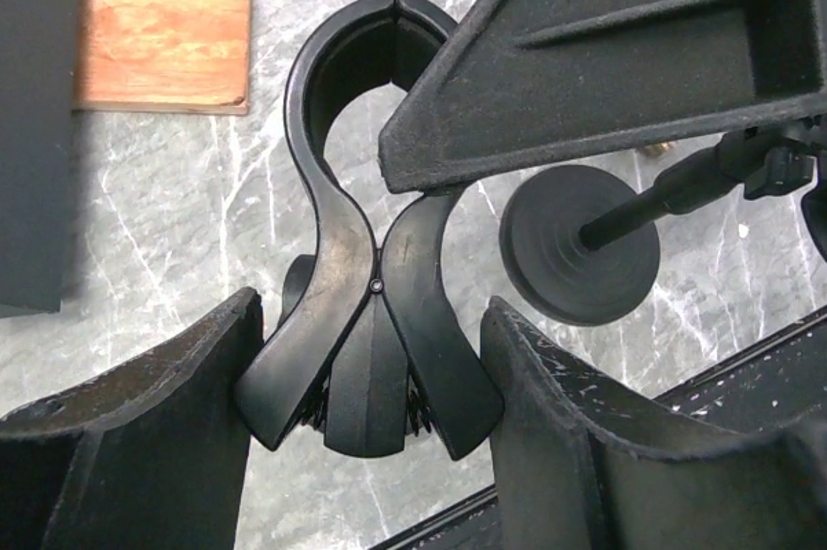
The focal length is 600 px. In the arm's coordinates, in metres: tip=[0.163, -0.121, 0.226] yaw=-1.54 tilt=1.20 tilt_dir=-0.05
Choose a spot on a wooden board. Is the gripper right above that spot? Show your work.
Wooden board: pixel (167, 4)
Where the gripper would land: (378, 304)
Error right in the picture ≈ -0.113 m
Error up in the picture ≈ 0.231 m
Picture right, in the arm's axes = (cos(yaw), sin(yaw)) = (cos(-1.54), sin(-1.54)) = (0.031, -1.000)
Picture up, in the arm's axes = (-sin(yaw), cos(yaw)) = (1.000, 0.031)
Move = error right * picture right + error up * picture up = -0.113 * (0.031, -1.000) + 0.231 * (1.000, 0.031) = (0.227, 0.120) m
Goal = tip + move = (0.163, -0.121) + (0.227, 0.120) = (0.390, -0.001) m
Distance to move = sqrt(0.227^2 + 0.120^2) = 0.257 m
Lined up (within 0.02 m)? 0.257 >= 0.02, so no
